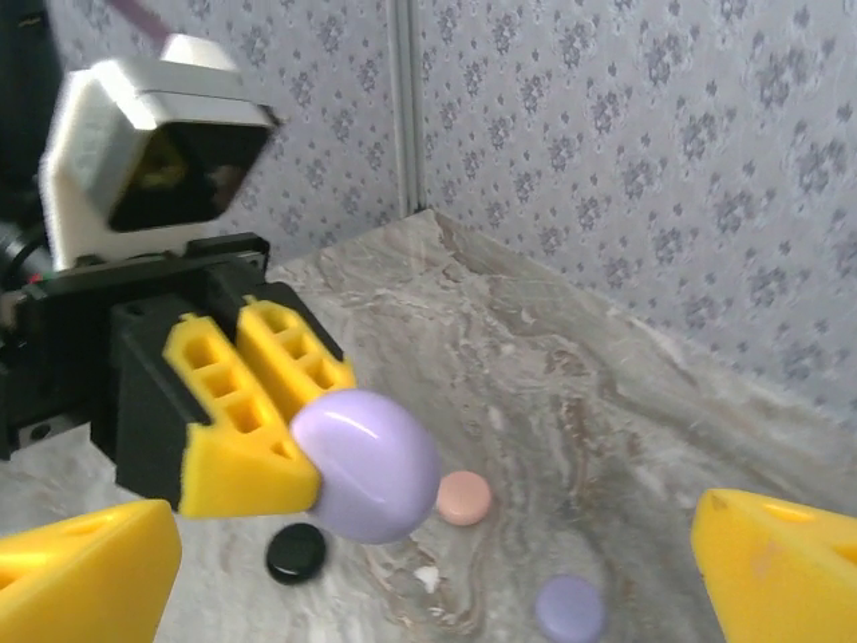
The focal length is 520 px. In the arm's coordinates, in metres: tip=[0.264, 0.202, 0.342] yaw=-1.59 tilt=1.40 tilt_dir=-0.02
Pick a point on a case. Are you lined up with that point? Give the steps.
Case: pixel (364, 462)
Where the gripper would land if lowered vertically: below the image
Error right in the image ≈ -0.020 m
Error up in the image ≈ 0.041 m
Image right, in the arm's axes = (cos(yaw), sin(yaw)) = (cos(-1.59), sin(-1.59)) = (-0.019, -1.000)
Image up, in the arm's axes = (-sin(yaw), cos(yaw)) = (1.000, -0.019)
Move = error right · image right + error up · image up = -0.020 · (-0.019, -1.000) + 0.041 · (1.000, -0.019) = (0.041, 0.019) m
Goal = tip + move = (0.264, 0.202) + (0.041, 0.019) = (0.305, 0.221) m
Distance to move = √(0.041² + 0.019²) = 0.045 m
Lined up (within 0.02 m)? 0.045 ≥ 0.02, so no
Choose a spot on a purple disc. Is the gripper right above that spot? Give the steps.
Purple disc: pixel (572, 606)
Where the gripper would land if lowered vertically: below the image
Error right in the image ≈ 0.096 m
Error up in the image ≈ 0.131 m
Image right, in the arm's axes = (cos(yaw), sin(yaw)) = (cos(-1.59), sin(-1.59)) = (-0.019, -1.000)
Image up, in the arm's axes = (-sin(yaw), cos(yaw)) = (1.000, -0.019)
Move = error right · image right + error up · image up = 0.096 · (-0.019, -1.000) + 0.131 · (1.000, -0.019) = (0.129, -0.098) m
Goal = tip + move = (0.264, 0.202) + (0.129, -0.098) = (0.393, 0.104) m
Distance to move = √(0.129² + (-0.098)²) = 0.162 m
Lined up (within 0.02 m)? 0.162 ≥ 0.02, so no
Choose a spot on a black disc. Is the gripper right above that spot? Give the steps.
Black disc: pixel (296, 552)
Where the gripper would land if lowered vertically: below the image
Error right in the image ≈ -0.113 m
Error up in the image ≈ 0.178 m
Image right, in the arm's axes = (cos(yaw), sin(yaw)) = (cos(-1.59), sin(-1.59)) = (-0.019, -1.000)
Image up, in the arm's axes = (-sin(yaw), cos(yaw)) = (1.000, -0.019)
Move = error right · image right + error up · image up = -0.113 · (-0.019, -1.000) + 0.178 · (1.000, -0.019) = (0.180, 0.110) m
Goal = tip + move = (0.264, 0.202) + (0.180, 0.110) = (0.444, 0.312) m
Distance to move = √(0.180² + 0.110²) = 0.211 m
Lined up (within 0.02 m)? 0.211 ≥ 0.02, so no
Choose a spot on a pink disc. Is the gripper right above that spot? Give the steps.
Pink disc: pixel (465, 497)
Where the gripper would land if lowered vertically: below the image
Error right in the image ≈ 0.024 m
Error up in the image ≈ 0.223 m
Image right, in the arm's axes = (cos(yaw), sin(yaw)) = (cos(-1.59), sin(-1.59)) = (-0.019, -1.000)
Image up, in the arm's axes = (-sin(yaw), cos(yaw)) = (1.000, -0.019)
Move = error right · image right + error up · image up = 0.024 · (-0.019, -1.000) + 0.223 · (1.000, -0.019) = (0.223, -0.028) m
Goal = tip + move = (0.264, 0.202) + (0.223, -0.028) = (0.487, 0.174) m
Distance to move = √(0.223² + (-0.028)²) = 0.225 m
Lined up (within 0.02 m)? 0.225 ≥ 0.02, so no
